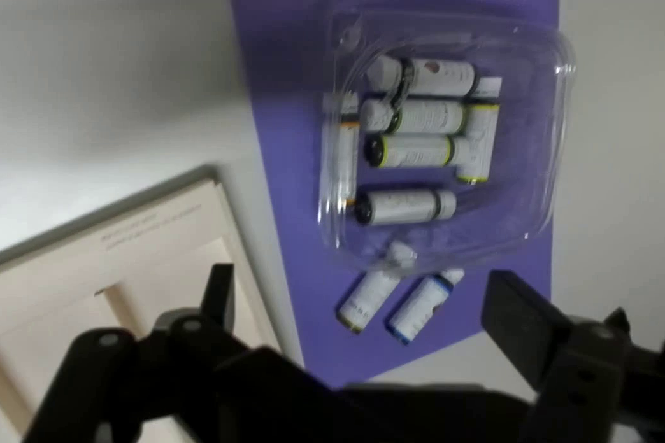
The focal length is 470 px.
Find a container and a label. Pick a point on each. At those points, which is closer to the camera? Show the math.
Container: pixel (516, 51), depth ~ 36.9 cm
Label: pixel (443, 78), depth ~ 32.5 cm
Depths: 32.5 < 36.9
Answer: label
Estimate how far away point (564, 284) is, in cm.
47.1
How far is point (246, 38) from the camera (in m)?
0.301
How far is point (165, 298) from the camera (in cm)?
33.2
